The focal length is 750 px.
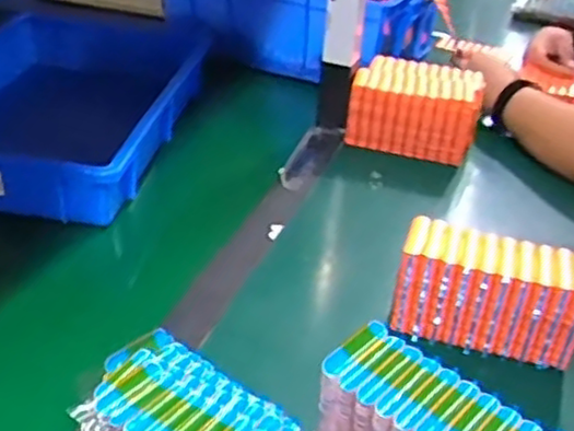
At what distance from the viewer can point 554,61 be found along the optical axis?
1.22 metres

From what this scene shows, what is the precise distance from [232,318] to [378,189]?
1.002 feet

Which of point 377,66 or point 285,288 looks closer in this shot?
point 285,288

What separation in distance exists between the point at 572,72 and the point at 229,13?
572 millimetres

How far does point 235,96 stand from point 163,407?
2.186ft

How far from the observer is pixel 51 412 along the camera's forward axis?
0.76 metres

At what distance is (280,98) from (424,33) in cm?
48.0

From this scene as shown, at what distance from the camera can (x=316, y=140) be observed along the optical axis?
1018 mm

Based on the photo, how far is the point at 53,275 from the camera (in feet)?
2.67

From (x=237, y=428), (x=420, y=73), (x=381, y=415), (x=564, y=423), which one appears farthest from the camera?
(x=420, y=73)

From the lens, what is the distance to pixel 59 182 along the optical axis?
29.94 inches

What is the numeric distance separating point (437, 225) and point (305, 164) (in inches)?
11.73

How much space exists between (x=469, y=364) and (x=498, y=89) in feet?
1.86

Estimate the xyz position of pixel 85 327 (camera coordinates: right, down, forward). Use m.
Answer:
(-0.220, 0.123, 0.817)

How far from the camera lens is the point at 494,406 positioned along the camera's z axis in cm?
48.9

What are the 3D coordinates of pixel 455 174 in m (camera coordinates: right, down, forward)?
(0.221, -0.054, 0.977)

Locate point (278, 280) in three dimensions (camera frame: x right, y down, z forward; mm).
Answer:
(-9, 65, 749)

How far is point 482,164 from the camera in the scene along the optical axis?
0.98 m

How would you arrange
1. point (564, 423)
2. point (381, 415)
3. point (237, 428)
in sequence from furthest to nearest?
point (564, 423) > point (237, 428) > point (381, 415)

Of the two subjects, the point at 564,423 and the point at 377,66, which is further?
the point at 377,66

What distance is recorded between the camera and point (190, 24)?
3.820 feet

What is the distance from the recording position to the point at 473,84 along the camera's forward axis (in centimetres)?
102.1

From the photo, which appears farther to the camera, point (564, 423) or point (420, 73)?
point (420, 73)
